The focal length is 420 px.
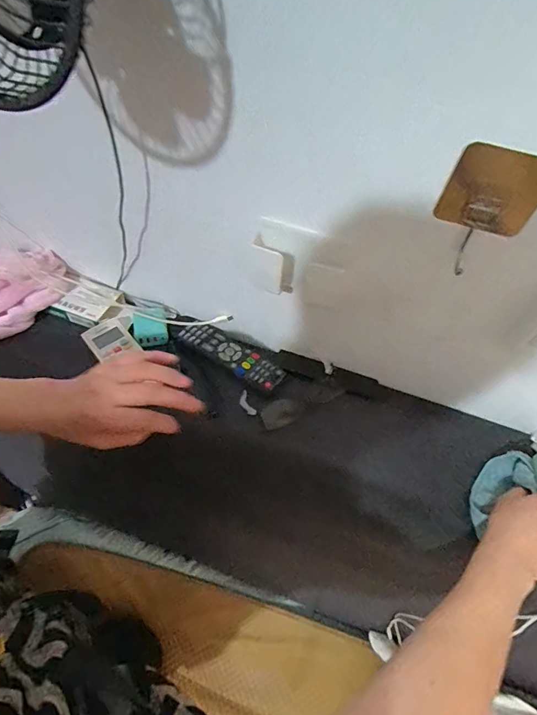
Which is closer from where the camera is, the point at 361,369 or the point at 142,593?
the point at 361,369

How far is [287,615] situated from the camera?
817 mm

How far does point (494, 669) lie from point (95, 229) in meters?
0.683

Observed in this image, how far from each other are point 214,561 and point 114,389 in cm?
60.4

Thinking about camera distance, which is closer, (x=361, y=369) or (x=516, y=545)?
(x=516, y=545)

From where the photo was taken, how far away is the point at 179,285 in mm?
576

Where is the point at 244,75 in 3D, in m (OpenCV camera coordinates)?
(-0.018, -0.211, 0.314)

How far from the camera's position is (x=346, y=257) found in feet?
1.331

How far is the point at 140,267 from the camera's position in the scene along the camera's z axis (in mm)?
549

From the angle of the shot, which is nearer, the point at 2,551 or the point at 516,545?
the point at 516,545

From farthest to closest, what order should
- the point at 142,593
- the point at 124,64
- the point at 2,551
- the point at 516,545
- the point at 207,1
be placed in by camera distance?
the point at 142,593 → the point at 2,551 → the point at 516,545 → the point at 124,64 → the point at 207,1

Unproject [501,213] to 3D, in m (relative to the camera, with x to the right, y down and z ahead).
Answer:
(0.179, -0.110, 0.320)

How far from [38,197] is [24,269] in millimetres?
108

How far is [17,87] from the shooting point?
0.230 meters

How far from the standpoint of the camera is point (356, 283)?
446 millimetres

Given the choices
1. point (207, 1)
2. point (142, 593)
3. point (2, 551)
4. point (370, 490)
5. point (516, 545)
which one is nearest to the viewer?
point (207, 1)

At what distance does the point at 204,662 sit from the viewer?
2.672ft

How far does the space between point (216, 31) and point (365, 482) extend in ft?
1.492

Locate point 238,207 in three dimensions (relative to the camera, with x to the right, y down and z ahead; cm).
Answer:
(-3.2, -15.9, 44.4)

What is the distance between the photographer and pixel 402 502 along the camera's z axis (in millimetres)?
507

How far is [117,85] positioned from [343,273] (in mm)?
252

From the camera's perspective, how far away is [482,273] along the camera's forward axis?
37.4 cm

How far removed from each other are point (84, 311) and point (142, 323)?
0.084m
